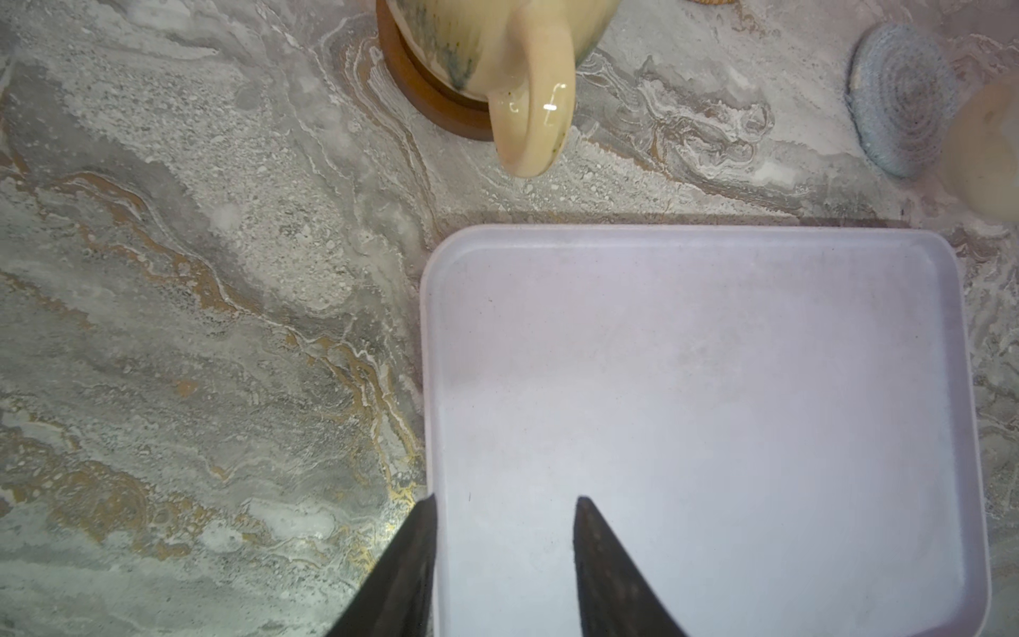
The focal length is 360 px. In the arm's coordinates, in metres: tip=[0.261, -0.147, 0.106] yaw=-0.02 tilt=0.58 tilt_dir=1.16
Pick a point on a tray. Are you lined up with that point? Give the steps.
Tray: at (723, 379)
Going straight down, the gripper lands at: (463, 429)
Gap right in the picture ≈ 0.162 m
Gap up in the picture ≈ 0.018 m
Picture right, in the arm's axes = (cos(yaw), sin(yaw)) = (cos(-0.02), sin(-0.02)) = (1.000, -0.020)
Picture up, in the arm's axes = (-sin(yaw), cos(yaw)) = (0.020, 1.000)
Move = gap right * picture right + gap up * picture up = 0.162 * (1.000, -0.020) + 0.018 * (0.020, 1.000) = (0.162, 0.015) m
Goal = tip + move = (0.261, -0.147) + (0.162, 0.015) = (0.423, -0.132) m
Distance to move = sqrt(0.162^2 + 0.015^2) = 0.163 m
Lined up (within 0.02 m)? 0.163 >= 0.02, so no
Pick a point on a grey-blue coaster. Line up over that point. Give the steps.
Grey-blue coaster: at (904, 98)
Going straight down, the gripper lands at: (463, 429)
Gap right in the picture ≈ 0.326 m
Gap up in the picture ≈ 0.208 m
Picture right, in the arm's axes = (cos(yaw), sin(yaw)) = (cos(-0.02), sin(-0.02)) = (1.000, -0.020)
Picture up, in the arm's axes = (-sin(yaw), cos(yaw)) = (0.020, 1.000)
Move = gap right * picture right + gap up * picture up = 0.326 * (1.000, -0.020) + 0.208 * (0.020, 1.000) = (0.330, 0.201) m
Goal = tip + move = (0.261, -0.147) + (0.330, 0.201) = (0.591, 0.054) m
Distance to move = sqrt(0.330^2 + 0.201^2) = 0.386 m
Lined up before the move (within 0.02 m)? 0.386 >= 0.02, so no
